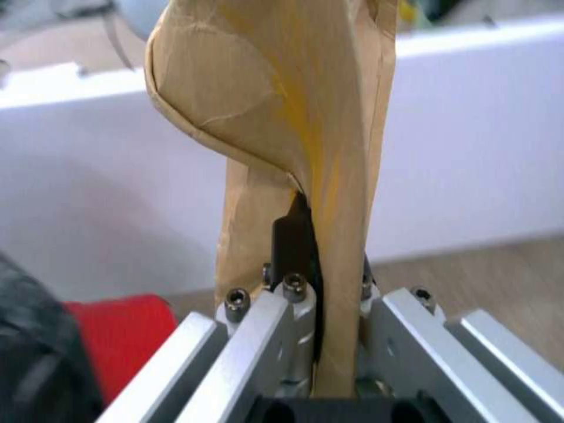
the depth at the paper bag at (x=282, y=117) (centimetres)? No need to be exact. The paper bag at (x=282, y=117) sits about 11 centimetres away.
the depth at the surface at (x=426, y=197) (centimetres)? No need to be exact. The surface at (x=426, y=197) sits about 51 centimetres away.
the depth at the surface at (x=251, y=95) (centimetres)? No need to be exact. The surface at (x=251, y=95) sits about 11 centimetres away.
